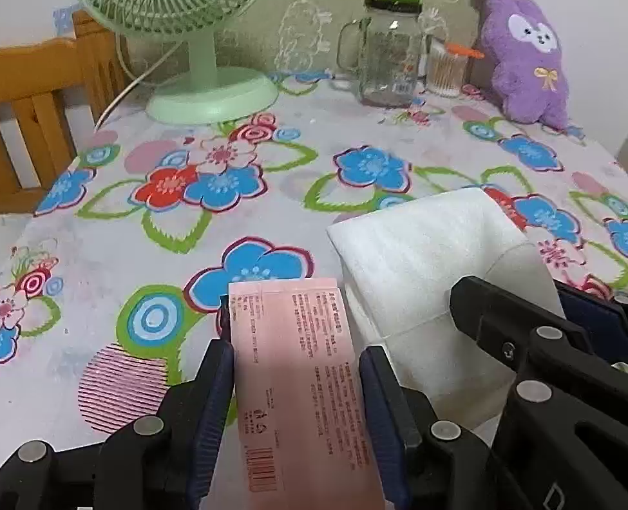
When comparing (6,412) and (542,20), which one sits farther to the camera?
(542,20)

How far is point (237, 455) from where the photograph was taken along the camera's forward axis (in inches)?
6.87

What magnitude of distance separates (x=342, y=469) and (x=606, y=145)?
92.0 cm

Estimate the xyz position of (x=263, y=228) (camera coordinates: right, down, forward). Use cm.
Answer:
(-3.8, -2.0, 29.8)

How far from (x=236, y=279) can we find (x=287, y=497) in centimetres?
17.6

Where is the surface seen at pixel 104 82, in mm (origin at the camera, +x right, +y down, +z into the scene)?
(-318, -264, 504)

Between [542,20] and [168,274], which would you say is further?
[542,20]

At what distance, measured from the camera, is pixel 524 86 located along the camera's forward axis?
0.461 meters

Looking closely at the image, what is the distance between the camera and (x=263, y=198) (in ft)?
1.069

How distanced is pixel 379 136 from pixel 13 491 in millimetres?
427

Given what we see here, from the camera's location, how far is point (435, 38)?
20.36 inches

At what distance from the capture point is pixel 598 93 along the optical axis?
0.601m

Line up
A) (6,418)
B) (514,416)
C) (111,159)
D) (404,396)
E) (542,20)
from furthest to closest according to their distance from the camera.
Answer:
(542,20) > (111,159) > (6,418) > (404,396) > (514,416)

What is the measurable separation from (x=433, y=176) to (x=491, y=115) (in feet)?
0.731

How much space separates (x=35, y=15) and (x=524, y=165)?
73.6 centimetres

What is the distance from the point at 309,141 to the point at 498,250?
0.301m

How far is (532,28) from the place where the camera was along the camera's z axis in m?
0.451

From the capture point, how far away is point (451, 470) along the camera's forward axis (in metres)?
0.063

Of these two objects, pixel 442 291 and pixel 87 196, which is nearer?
pixel 442 291

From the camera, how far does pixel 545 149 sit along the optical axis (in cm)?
43.4

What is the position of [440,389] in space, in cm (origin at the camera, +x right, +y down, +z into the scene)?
(4.4, 4.6, 12.6)

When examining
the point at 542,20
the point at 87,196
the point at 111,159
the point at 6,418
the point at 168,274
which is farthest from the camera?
the point at 542,20

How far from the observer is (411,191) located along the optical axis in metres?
0.341
